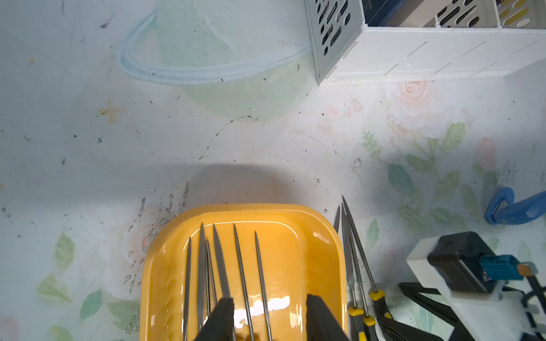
Depth estimate for point (x=506, y=114), please. Measure in metres. Answer: 0.350 meters
how far apart point (x=378, y=326) and point (x=190, y=131)
Measure in metres. Answer: 0.315 meters
How far from the camera would you say point (x=230, y=115) is? Measure in metres. Answer: 0.248 meters
